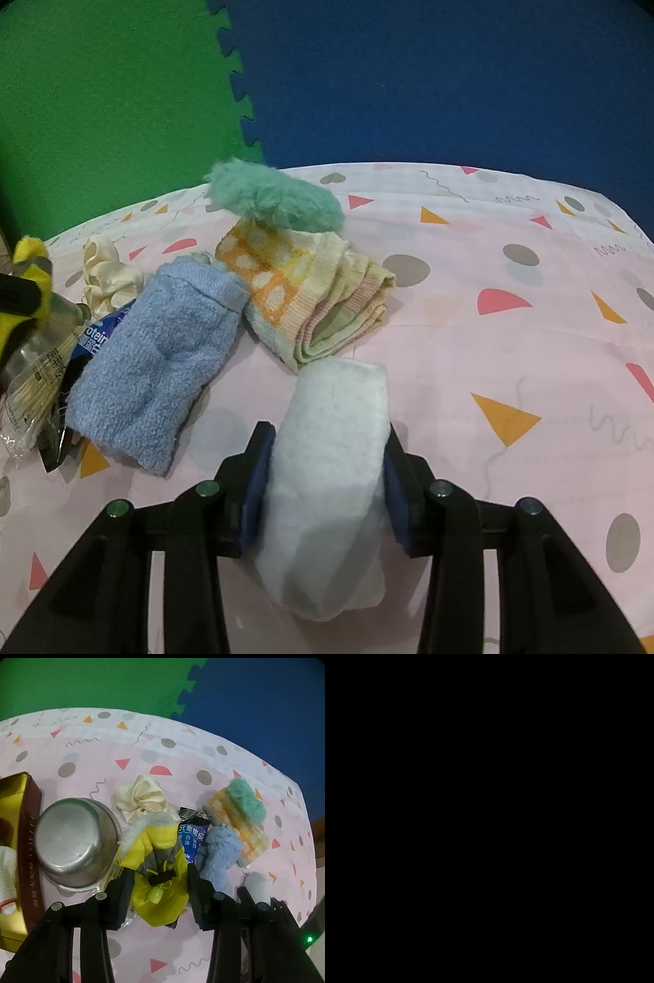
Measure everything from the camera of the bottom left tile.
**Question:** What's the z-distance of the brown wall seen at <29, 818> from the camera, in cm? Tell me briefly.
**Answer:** About 14.2 cm.

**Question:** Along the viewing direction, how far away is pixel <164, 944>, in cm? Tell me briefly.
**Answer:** It's 15.8 cm away.

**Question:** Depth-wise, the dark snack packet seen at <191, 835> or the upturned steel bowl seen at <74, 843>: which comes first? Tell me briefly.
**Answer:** Going with the upturned steel bowl.

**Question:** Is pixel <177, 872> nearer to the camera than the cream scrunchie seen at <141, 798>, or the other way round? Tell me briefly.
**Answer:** It looks like pixel <177, 872> is nearer.

